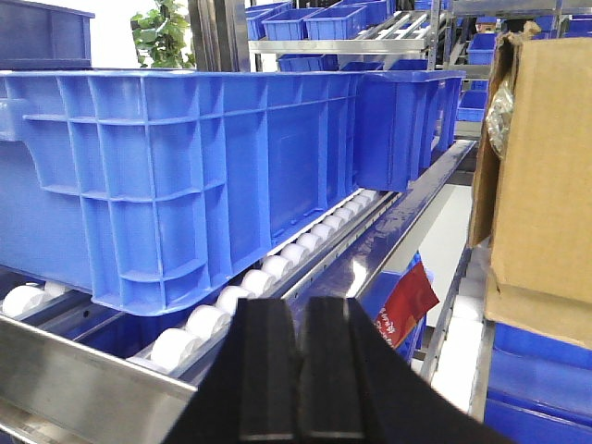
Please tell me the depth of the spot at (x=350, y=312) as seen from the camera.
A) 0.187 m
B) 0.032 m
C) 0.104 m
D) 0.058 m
C
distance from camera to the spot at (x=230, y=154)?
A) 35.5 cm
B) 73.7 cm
A
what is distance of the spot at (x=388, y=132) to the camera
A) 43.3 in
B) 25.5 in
B
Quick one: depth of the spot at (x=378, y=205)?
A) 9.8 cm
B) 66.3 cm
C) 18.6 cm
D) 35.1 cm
B
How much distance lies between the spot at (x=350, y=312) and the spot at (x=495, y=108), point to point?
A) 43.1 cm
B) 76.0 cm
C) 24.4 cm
C
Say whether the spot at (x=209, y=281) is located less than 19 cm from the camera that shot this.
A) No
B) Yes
A
